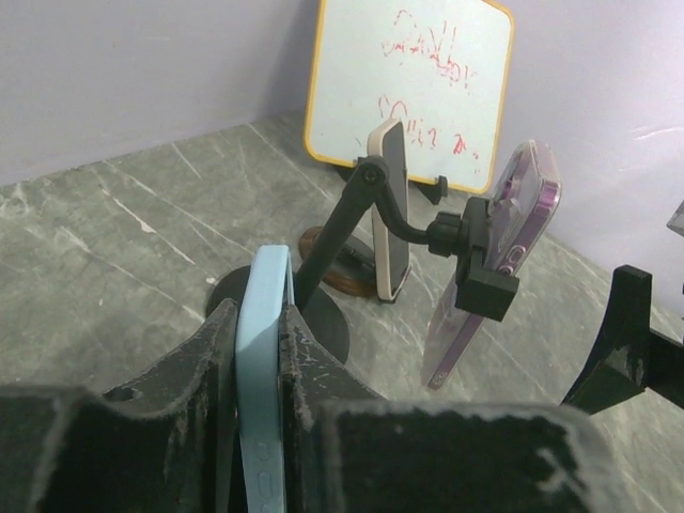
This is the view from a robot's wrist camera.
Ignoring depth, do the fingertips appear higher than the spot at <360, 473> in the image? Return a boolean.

true

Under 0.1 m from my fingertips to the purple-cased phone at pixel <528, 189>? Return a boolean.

false

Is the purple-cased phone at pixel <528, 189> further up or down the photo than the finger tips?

up

